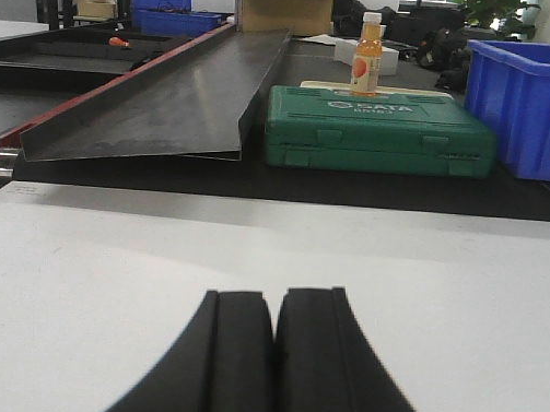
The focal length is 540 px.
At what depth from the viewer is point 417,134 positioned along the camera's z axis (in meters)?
0.786

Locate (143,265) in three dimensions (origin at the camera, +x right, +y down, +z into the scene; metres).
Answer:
(-0.143, 0.064, 0.593)

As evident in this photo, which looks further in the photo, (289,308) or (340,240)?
(340,240)

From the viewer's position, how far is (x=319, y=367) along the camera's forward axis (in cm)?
8.9

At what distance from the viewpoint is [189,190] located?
2.596ft

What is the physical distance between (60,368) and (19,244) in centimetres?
23.4

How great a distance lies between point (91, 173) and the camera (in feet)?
2.647

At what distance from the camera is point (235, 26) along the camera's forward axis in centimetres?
271.9

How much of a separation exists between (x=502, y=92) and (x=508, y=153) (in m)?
0.107

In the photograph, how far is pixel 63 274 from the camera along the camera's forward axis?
1.846 ft

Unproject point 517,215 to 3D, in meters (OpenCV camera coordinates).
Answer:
(0.347, 0.014, 0.779)

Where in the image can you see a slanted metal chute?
[189, 98]

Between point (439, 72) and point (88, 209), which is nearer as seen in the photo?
point (88, 209)

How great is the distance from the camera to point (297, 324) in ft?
0.330

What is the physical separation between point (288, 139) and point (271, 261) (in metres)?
0.237

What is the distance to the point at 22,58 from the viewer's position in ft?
7.201

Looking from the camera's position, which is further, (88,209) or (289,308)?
(88,209)

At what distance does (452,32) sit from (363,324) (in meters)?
1.688
